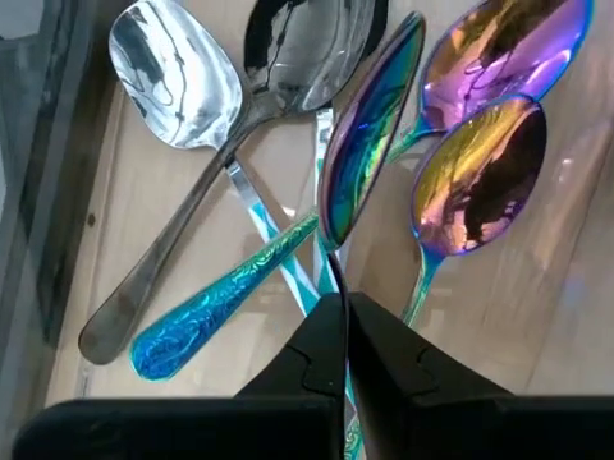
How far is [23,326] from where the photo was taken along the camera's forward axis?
0.151m

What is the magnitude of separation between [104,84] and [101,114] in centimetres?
1.0

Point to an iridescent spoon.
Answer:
[365,134]

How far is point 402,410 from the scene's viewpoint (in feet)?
0.201

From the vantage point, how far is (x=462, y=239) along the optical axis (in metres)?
0.118

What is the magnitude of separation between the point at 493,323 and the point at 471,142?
0.064 metres

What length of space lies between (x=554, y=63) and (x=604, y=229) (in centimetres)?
5.6

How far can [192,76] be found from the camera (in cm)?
13.0

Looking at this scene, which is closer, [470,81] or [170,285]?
[470,81]

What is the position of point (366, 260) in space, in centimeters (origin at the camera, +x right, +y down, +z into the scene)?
(2.0, 1.0, 14.3)

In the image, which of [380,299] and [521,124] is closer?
[521,124]

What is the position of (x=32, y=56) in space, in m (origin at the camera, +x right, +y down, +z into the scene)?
(-0.094, -0.059, 0.140)

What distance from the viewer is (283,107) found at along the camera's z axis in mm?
131

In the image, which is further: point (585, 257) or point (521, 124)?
point (585, 257)

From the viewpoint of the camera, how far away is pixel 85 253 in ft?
0.508

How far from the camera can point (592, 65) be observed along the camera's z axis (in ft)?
0.427

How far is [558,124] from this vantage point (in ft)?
0.435

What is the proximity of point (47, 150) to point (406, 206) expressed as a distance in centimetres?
12.5
